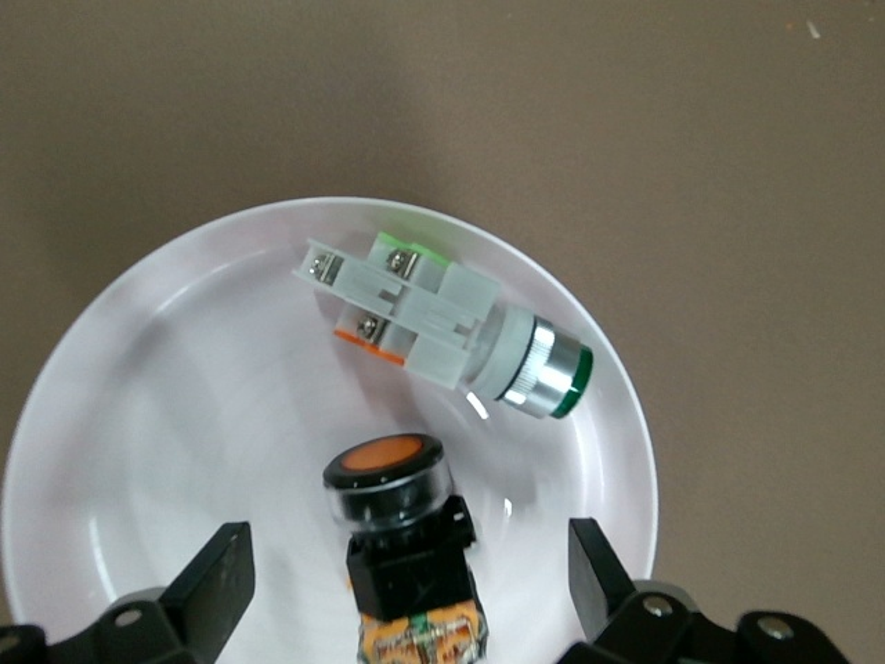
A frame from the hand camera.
The horizontal offset in the image from the tool tip to the switch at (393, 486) is 0.1 inches to the left.
The horizontal offset in the image from the tool tip to the plate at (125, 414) is 3.4 inches to the left.
The plate has a depth from the camera of 6.3 inches.
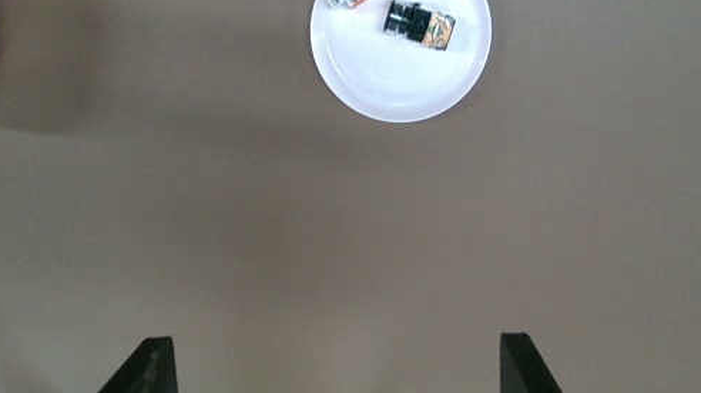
The horizontal offset in the image from the tool tip to the switch is 2.4 inches to the right.
The horizontal offset in the image from the tool tip to the plate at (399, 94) is 1.7 inches to the right.
The switch has a depth from the camera of 21.6 inches.
